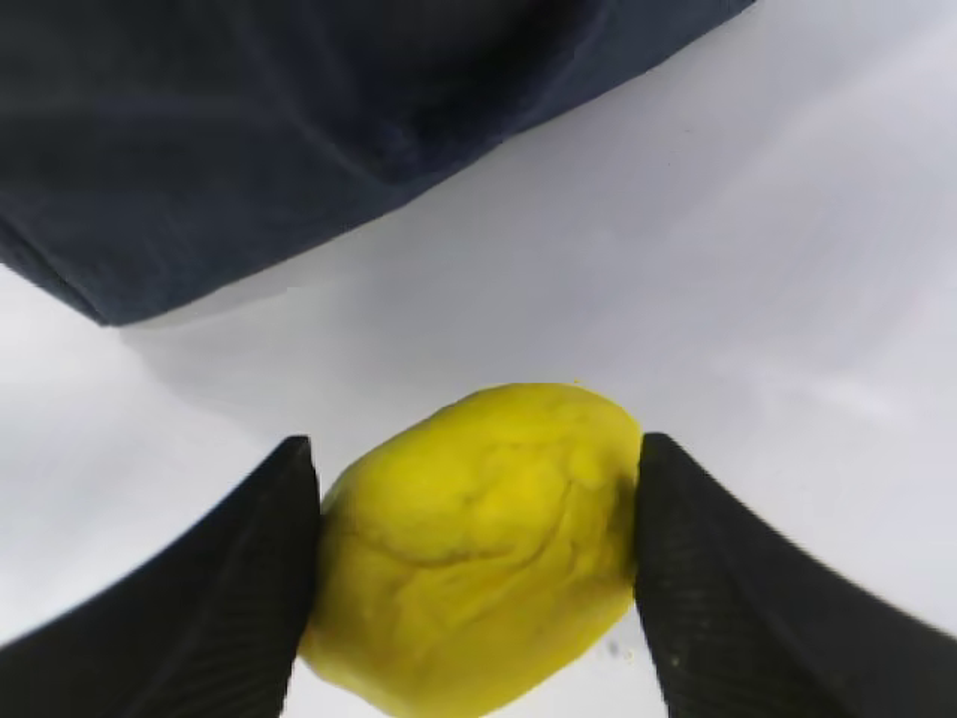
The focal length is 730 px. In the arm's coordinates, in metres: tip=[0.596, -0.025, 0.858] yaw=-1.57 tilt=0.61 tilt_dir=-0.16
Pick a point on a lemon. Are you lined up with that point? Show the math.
Lemon: pixel (479, 555)
Spot straight below the gripper: (474, 485)
Error right in the picture ≈ -0.001 m
Error up in the picture ≈ -0.009 m
Picture right, in the arm's axes = (cos(yaw), sin(yaw)) = (cos(-1.57), sin(-1.57)) = (0.001, -1.000)
Picture up, in the arm's axes = (-sin(yaw), cos(yaw)) = (1.000, 0.001)
Move = error right · picture right + error up · picture up = -0.001 · (0.001, -1.000) + (-0.009) · (1.000, 0.001) = (-0.009, 0.001) m
New position = tip + move = (0.596, -0.025) + (-0.009, 0.001) = (0.587, -0.024) m
Distance to move = √((-0.009)² + 0.001²) = 0.009 m
Lined up (within 0.02 m)? 0.009 < 0.02, so yes
